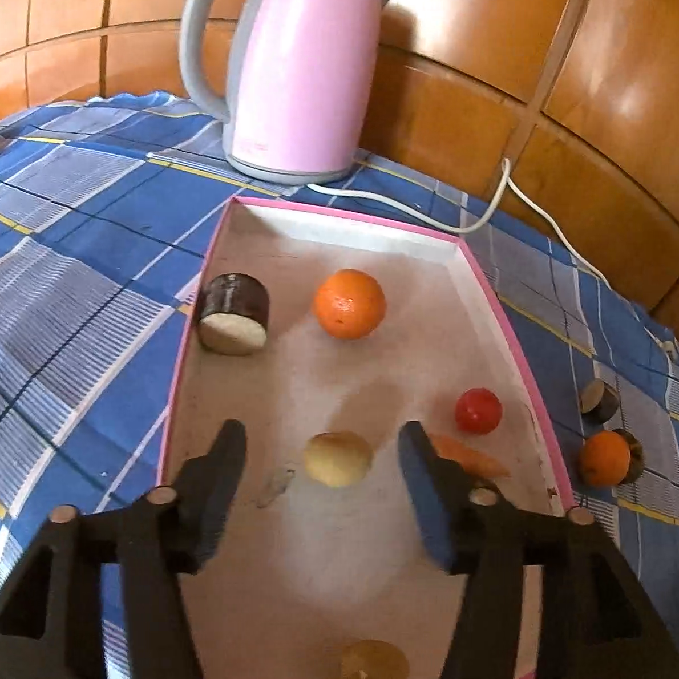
Compared with 0.049 metres, is the pale potato at (338, 458) narrower? Answer: Yes.
Tell me the move, in the camera's own directions (left/right, up/down, forward/back), that brings the tomato at (478, 409) to where the pink kettle at (295, 57) is. Answer: Left by 0.101 metres; up by 0.269 metres; forward by 0.061 metres.
In the wrist camera image, which vertical direction is the carrot at (472, 458) from the dark cut slice at (234, 314)? Reply with down or up. Answer: Down.
Compared with the pink kettle at (295, 57), is the carrot at (472, 458) on the right or the left in the picture? Answer: Right.
Camera directions only: what left/right, up/down and forward/back move takes the tomato at (478, 409) to the pale potato at (338, 458)? Answer: Left by 0.074 metres; down by 0.010 metres; back by 0.032 metres.
